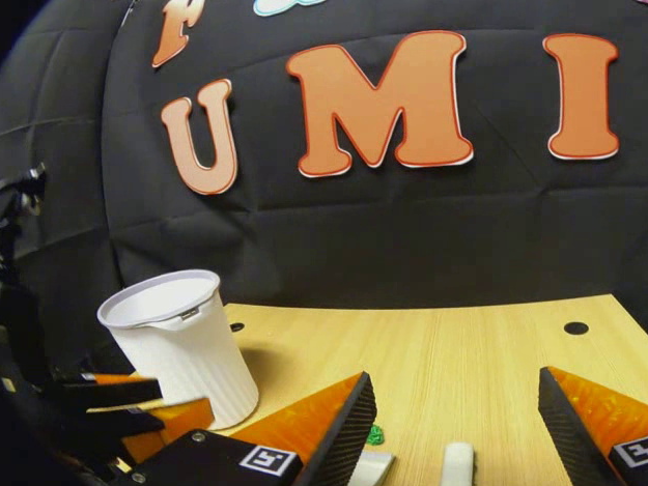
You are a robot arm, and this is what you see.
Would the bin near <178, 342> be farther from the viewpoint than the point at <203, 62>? Nope.
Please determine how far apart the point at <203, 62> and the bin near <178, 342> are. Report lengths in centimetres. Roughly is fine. 70
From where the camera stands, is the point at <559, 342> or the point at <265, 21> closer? point at <559, 342>
